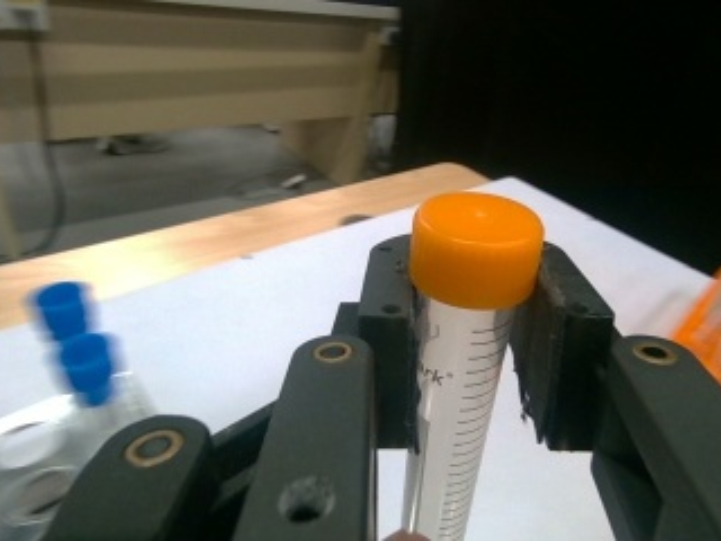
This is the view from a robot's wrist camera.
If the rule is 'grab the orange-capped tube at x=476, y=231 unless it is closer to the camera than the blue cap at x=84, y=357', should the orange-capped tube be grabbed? no
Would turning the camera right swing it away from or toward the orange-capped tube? toward
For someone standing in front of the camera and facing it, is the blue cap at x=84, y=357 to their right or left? right
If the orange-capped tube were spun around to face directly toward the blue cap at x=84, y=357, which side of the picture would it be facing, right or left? left
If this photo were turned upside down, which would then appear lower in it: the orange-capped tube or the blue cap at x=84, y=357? the orange-capped tube
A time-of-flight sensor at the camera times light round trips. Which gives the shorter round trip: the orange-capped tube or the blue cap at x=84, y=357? the orange-capped tube
